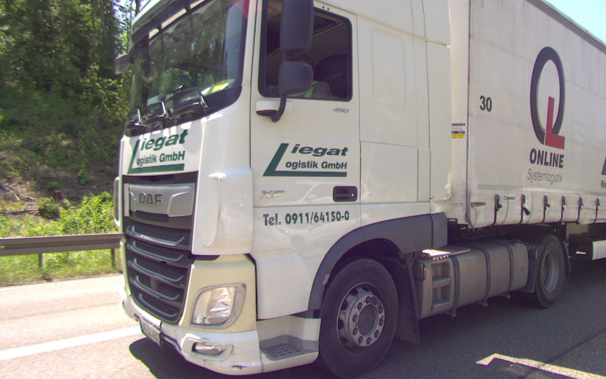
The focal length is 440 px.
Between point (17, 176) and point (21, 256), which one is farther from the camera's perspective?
point (17, 176)

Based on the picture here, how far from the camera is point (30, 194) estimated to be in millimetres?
18993

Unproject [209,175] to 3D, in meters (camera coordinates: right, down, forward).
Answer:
(-0.74, -0.11, 3.53)

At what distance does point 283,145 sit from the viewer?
125 inches

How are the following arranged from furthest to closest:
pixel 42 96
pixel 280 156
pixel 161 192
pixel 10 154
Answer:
pixel 42 96
pixel 10 154
pixel 161 192
pixel 280 156

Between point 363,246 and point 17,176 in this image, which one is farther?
point 17,176

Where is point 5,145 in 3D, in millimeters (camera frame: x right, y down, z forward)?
(-14684, -2082, 22337)

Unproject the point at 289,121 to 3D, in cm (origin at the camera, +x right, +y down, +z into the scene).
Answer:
(-10, -47, 320)

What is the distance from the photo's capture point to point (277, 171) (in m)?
3.11

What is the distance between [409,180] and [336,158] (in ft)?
2.98

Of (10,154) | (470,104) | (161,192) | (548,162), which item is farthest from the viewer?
(10,154)

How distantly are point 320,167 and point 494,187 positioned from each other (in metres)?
2.58

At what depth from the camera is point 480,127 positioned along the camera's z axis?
186 inches

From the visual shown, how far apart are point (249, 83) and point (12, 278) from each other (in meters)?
7.29

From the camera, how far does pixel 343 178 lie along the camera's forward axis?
3493 millimetres

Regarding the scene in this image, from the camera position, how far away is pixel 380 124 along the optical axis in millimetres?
3775

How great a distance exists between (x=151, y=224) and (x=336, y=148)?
7.23ft

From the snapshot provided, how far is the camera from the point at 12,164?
20.8 metres

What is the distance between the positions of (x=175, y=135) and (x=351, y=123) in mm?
1662

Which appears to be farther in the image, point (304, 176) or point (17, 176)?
point (17, 176)

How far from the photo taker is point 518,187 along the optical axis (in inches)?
207

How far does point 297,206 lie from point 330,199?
32 centimetres

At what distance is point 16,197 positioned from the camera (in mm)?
18295
